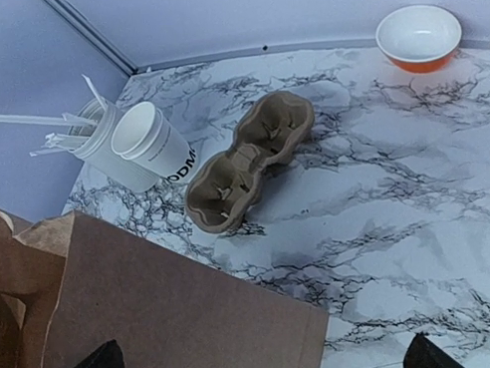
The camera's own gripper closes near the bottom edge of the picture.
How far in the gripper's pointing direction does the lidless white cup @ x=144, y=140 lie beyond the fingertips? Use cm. 36.6cm
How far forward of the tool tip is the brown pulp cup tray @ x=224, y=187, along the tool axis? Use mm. 373mm
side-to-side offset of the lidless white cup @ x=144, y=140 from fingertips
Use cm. left by 15.7cm
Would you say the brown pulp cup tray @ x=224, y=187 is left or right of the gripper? left
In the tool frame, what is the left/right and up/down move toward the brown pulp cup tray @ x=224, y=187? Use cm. left by 5.2cm; down by 12.1cm
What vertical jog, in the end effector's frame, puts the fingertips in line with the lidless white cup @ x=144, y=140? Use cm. down by 4.6cm
